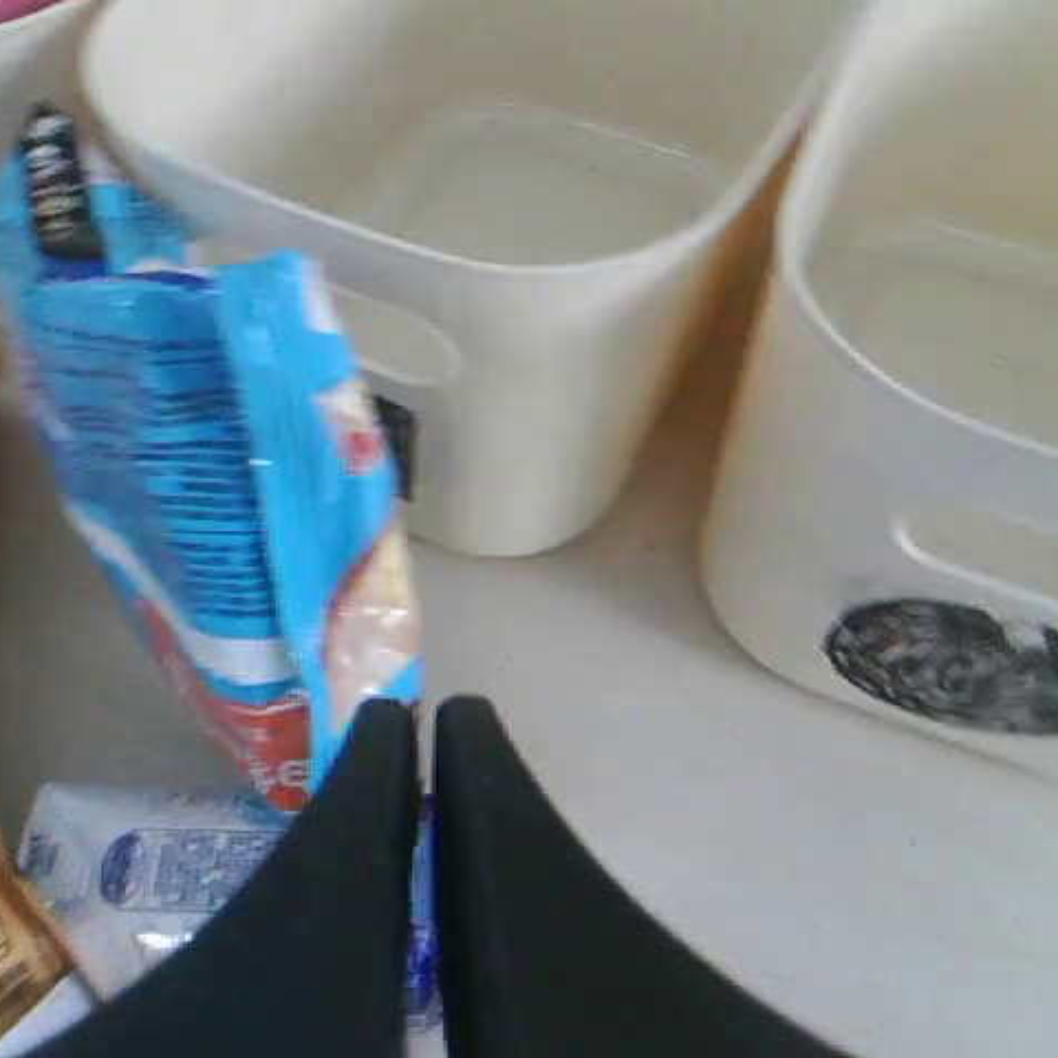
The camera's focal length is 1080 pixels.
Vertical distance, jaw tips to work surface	19 cm
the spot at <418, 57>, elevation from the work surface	5 cm
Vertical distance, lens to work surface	30 cm
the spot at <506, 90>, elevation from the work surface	2 cm
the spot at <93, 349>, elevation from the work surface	15 cm
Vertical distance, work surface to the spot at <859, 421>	13 cm
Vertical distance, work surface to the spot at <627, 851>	0 cm
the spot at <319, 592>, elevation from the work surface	12 cm
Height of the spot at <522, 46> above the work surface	4 cm
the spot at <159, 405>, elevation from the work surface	15 cm
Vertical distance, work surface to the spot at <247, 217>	13 cm
